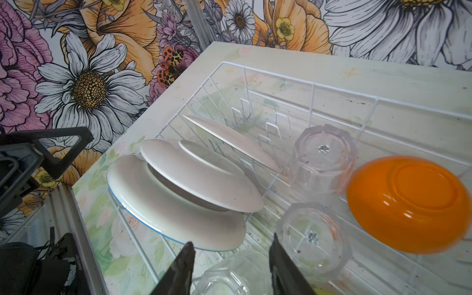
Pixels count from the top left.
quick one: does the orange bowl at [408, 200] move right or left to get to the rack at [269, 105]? Left.
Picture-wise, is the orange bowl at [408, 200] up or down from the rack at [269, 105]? Down.
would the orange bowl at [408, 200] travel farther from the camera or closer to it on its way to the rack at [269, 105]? Farther.
